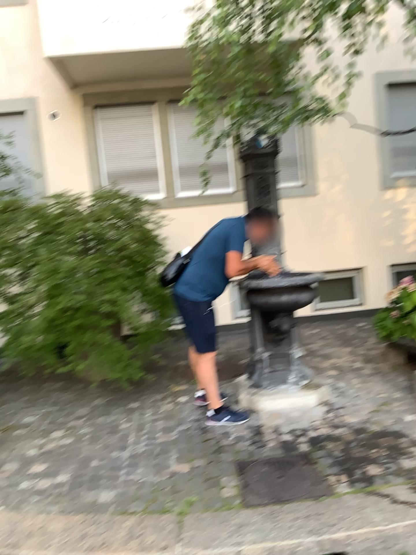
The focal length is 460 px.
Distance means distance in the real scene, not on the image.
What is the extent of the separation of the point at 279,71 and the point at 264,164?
2.63 feet

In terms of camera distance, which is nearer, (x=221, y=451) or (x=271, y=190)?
(x=221, y=451)

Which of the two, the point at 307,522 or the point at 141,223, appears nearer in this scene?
the point at 307,522

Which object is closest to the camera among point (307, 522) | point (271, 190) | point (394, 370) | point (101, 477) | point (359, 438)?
point (307, 522)

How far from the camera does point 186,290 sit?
3.24m

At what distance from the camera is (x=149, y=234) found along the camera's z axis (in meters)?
4.34

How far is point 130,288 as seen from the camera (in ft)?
13.6

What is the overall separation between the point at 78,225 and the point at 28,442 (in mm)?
1763

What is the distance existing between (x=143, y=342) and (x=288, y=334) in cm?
140

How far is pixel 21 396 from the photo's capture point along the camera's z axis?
4344 millimetres

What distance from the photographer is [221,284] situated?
330cm

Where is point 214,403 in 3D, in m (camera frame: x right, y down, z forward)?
(0.04, 0.93, 3.39)

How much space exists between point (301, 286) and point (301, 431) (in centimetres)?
99

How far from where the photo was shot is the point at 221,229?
3154 mm

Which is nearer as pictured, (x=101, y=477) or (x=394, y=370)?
(x=101, y=477)

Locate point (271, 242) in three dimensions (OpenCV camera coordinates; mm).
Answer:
(482, -257, 3598)

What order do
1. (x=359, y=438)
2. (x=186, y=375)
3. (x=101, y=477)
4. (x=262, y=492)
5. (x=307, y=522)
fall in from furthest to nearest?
1. (x=186, y=375)
2. (x=359, y=438)
3. (x=101, y=477)
4. (x=262, y=492)
5. (x=307, y=522)

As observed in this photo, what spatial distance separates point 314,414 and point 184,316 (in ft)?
3.89

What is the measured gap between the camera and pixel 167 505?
2.44 m

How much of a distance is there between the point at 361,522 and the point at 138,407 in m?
2.07

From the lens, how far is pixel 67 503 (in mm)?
2568

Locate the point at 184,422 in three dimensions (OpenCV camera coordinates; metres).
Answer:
(-0.18, 1.09, 3.44)

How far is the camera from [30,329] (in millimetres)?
4008
